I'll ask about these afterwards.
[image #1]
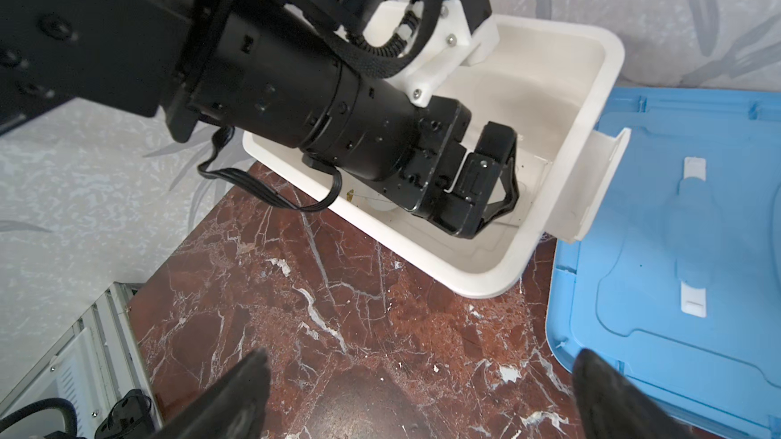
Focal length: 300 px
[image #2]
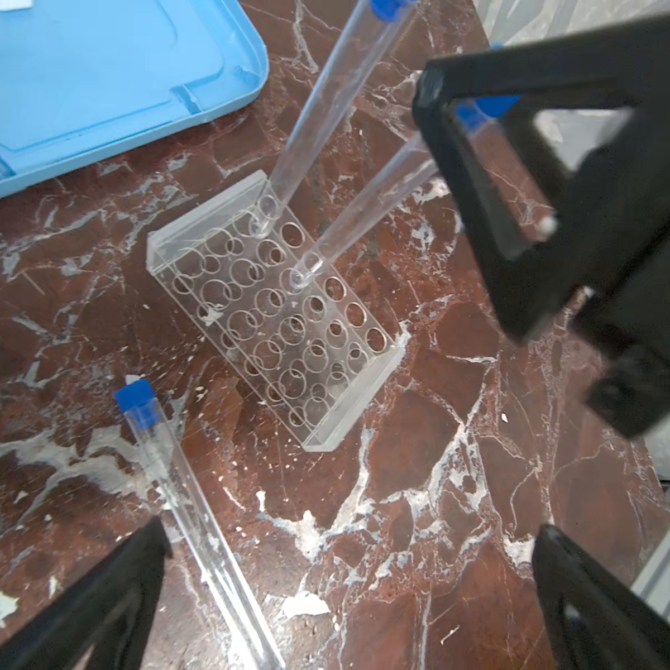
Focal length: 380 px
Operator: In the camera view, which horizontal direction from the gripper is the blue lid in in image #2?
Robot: Left.
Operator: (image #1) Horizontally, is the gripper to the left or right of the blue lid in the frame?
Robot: Left.
